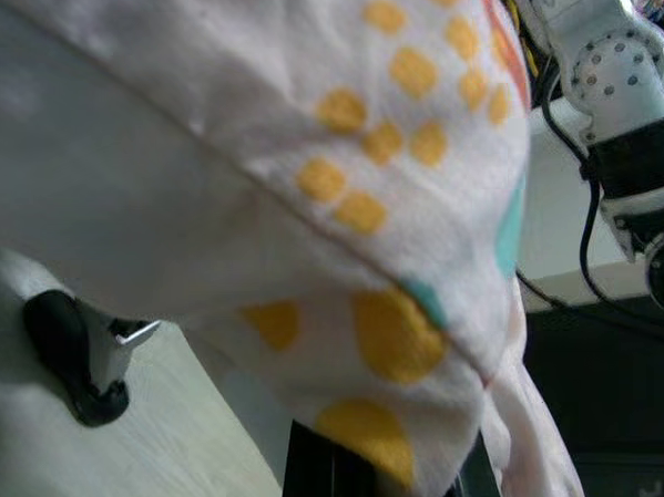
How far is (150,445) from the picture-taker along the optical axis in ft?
2.057

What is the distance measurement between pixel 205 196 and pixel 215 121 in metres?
0.013

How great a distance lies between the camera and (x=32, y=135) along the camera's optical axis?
6.9 cm

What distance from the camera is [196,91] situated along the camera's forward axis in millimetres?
72

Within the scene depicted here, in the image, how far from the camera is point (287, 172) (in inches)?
2.96

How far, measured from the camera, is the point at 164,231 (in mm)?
77

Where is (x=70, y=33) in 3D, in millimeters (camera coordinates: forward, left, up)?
(64, 38, 31)

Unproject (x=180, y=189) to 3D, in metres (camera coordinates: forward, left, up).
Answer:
(0.075, 0.025, 0.010)

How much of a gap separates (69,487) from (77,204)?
2.055ft

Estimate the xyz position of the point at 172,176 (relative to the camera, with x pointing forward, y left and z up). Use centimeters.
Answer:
(7.4, 2.6, 1.2)

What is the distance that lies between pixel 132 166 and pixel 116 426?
25.11 inches

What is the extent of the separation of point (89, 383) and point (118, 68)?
624 millimetres

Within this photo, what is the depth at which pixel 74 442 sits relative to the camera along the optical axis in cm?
56.4

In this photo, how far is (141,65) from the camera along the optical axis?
68 millimetres

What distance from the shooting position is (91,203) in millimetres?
74

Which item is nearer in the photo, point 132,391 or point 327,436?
point 327,436

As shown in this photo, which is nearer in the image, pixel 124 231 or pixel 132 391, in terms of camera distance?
pixel 124 231

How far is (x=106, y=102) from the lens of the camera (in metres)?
0.069

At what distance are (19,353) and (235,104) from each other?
2.008 ft
